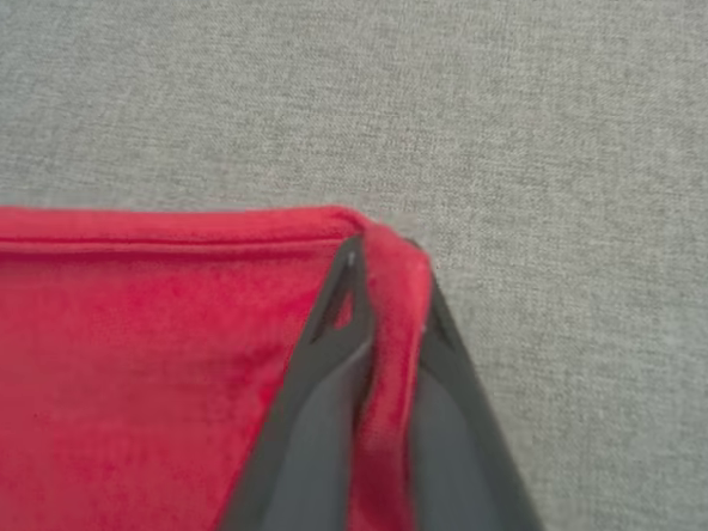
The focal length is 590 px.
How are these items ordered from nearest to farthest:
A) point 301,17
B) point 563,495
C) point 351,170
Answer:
point 563,495
point 351,170
point 301,17

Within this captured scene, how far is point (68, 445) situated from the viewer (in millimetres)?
144

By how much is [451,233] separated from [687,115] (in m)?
0.078

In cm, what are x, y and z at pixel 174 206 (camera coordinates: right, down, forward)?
(-5.1, -1.7, 16.6)

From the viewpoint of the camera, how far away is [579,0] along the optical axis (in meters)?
0.182

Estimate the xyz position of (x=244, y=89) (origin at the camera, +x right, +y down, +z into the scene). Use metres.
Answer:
(-0.034, -0.055, 0.179)

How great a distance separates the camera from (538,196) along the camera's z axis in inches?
6.23

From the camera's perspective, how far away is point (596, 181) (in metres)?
0.158

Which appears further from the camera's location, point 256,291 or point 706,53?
point 706,53

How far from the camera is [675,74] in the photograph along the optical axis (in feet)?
0.552

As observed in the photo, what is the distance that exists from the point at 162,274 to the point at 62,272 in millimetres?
28

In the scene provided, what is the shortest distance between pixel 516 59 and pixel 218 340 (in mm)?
120

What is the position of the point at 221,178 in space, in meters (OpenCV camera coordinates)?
(-0.038, -0.025, 0.168)

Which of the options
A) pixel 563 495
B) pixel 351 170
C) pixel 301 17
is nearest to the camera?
pixel 563 495

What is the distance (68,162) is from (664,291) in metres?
0.170

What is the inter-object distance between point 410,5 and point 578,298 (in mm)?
108

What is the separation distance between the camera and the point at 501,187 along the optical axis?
0.160 meters

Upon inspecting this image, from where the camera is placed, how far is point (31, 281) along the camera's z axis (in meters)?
0.158

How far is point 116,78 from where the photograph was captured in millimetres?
185

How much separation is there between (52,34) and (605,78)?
183mm

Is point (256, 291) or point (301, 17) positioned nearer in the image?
point (256, 291)

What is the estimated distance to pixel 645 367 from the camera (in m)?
0.142
